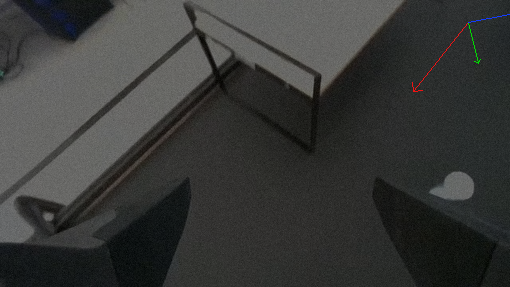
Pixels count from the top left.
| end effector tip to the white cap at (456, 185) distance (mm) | 281 |
